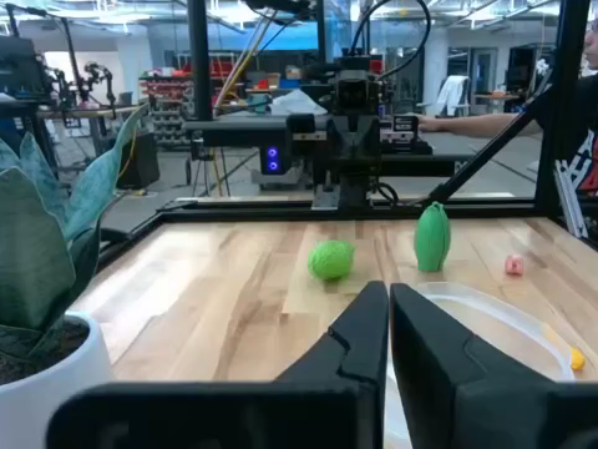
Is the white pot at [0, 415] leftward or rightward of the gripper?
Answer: left
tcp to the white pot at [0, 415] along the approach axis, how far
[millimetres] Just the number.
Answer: 101
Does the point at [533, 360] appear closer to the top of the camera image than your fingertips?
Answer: no
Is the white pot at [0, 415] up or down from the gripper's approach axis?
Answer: down
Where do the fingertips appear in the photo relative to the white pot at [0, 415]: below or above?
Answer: above
